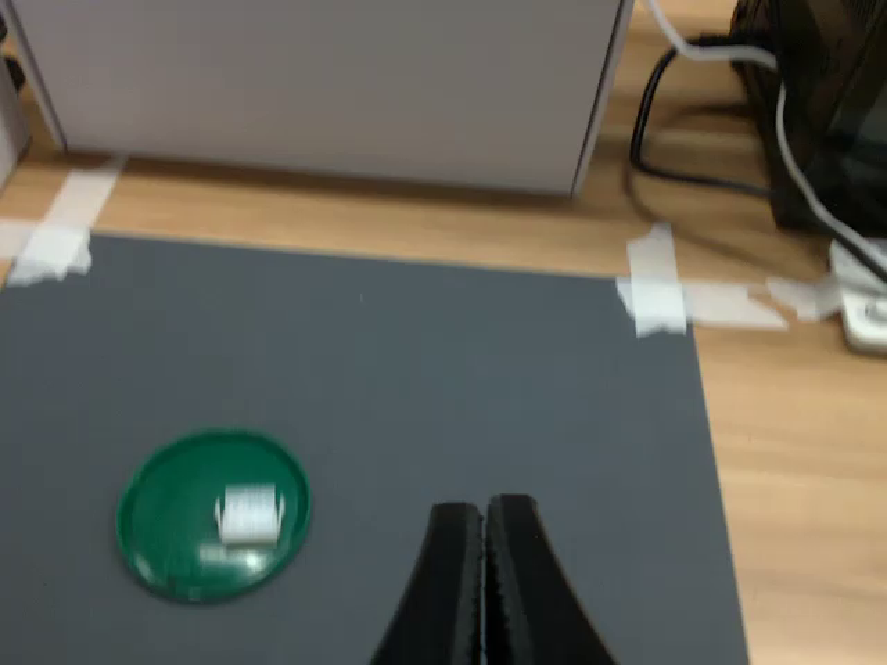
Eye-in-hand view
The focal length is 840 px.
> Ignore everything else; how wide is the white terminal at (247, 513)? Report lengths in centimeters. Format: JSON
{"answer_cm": 3.1}
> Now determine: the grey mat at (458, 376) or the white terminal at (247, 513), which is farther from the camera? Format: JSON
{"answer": "grey mat"}
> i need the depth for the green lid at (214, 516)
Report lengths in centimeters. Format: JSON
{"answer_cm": 39.6}
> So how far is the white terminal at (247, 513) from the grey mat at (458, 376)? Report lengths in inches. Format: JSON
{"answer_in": 5.2}
